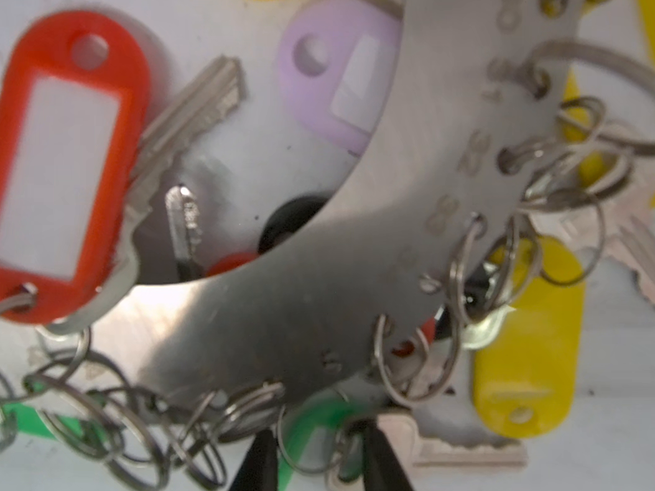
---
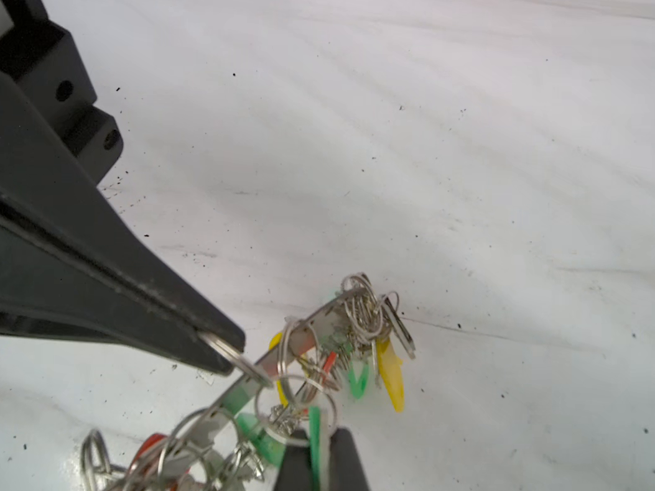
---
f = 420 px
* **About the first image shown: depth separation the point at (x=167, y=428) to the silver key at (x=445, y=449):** 27 mm
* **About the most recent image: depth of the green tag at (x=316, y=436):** 91 mm
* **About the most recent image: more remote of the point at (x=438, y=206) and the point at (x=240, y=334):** the point at (x=438, y=206)
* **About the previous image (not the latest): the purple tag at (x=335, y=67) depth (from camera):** 75 mm
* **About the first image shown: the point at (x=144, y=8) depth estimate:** 70 mm
